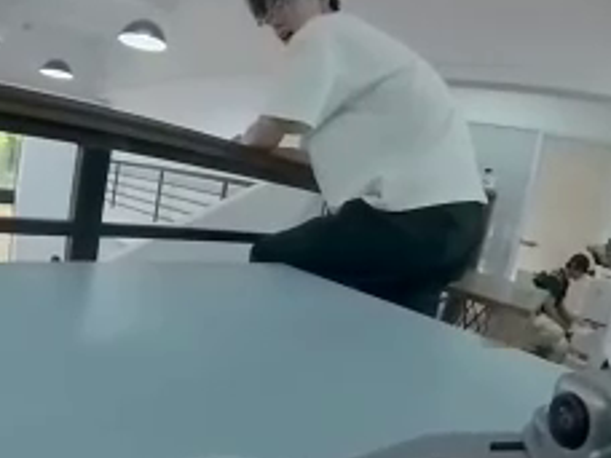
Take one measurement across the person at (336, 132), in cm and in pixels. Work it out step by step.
Physical size ~ 56.9 cm
Opposite edges: (248, 129), (470, 137)
Apparent size = sqrt((470 - 248)**2 + (137 - 129)**2) = 222 px
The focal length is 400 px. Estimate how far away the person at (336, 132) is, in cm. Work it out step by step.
Depth = focal length * physical size / apparent size = 400 * 56.9 / 222 = 102.5 cm
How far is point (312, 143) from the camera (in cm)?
106.3
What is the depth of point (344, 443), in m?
0.311
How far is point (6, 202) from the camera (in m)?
5.853
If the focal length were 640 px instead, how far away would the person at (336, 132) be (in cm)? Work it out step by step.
Depth = focal length * physical size / apparent size = 640 * 56.9 / 222 = 164.0 cm
